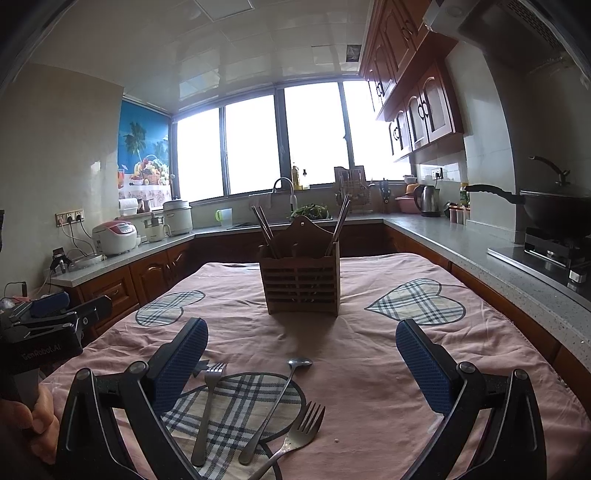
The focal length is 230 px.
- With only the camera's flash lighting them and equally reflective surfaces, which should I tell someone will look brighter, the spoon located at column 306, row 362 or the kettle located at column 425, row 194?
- the spoon
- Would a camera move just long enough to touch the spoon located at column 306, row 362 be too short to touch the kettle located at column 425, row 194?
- yes
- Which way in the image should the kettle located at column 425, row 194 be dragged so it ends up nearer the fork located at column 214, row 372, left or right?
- left
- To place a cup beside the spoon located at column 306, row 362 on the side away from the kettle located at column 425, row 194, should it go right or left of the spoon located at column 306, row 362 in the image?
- left
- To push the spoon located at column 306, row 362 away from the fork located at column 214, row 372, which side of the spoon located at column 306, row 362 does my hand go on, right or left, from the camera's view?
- left
